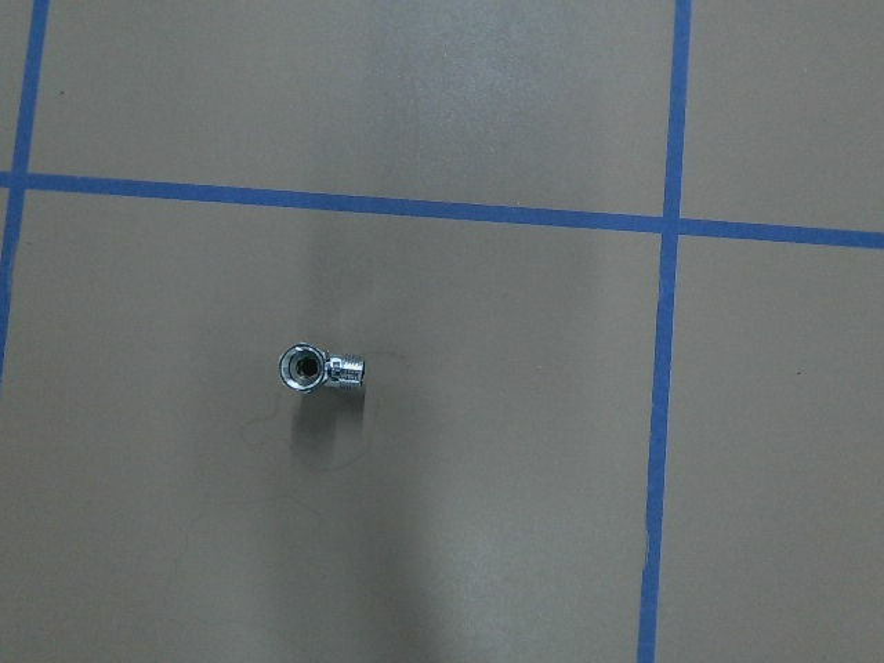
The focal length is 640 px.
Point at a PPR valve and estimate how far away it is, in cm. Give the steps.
Location: (308, 366)
Opposite edges: (279, 368), (363, 368)
Span in the image = 363 - 279 = 84 px
True span ≈ 4.6 cm
Depth = focal length · true span / span in the image = 640 · 4.6 / 84 = 35.0 cm
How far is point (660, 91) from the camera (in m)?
0.394
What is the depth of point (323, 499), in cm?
38.0
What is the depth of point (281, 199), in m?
0.391
